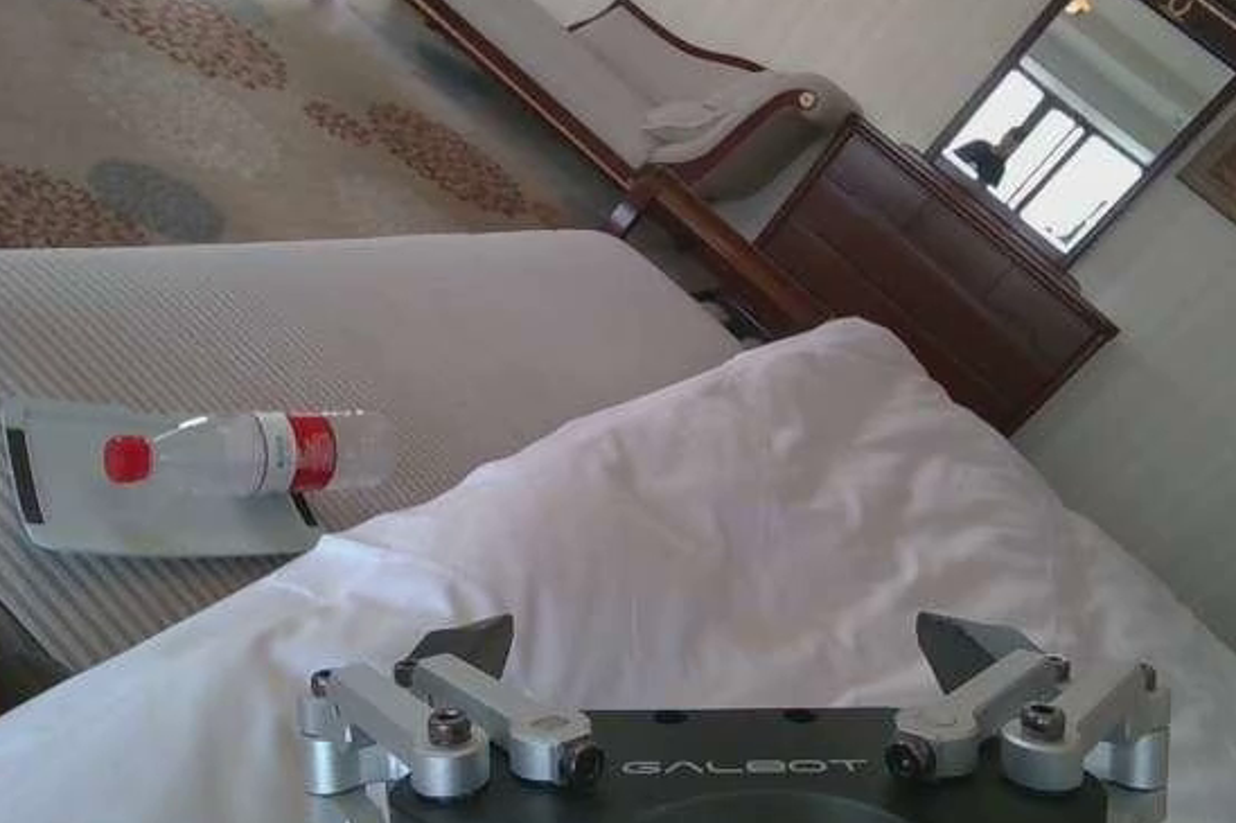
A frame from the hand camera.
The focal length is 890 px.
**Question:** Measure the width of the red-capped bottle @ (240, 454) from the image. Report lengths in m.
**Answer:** 0.059 m.

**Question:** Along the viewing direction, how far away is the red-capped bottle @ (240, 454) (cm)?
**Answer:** 63.1 cm.

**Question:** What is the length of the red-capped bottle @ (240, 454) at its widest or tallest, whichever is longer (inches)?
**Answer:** 8.4 in.

